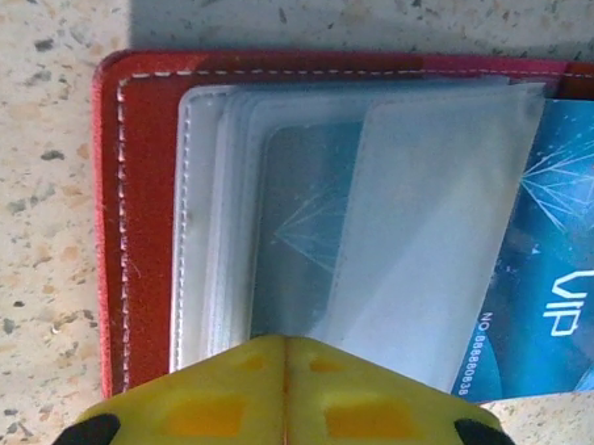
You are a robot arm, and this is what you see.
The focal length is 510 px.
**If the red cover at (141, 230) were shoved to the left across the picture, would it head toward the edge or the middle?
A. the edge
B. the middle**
A.

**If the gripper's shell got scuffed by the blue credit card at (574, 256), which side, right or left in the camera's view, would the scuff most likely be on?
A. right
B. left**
A.

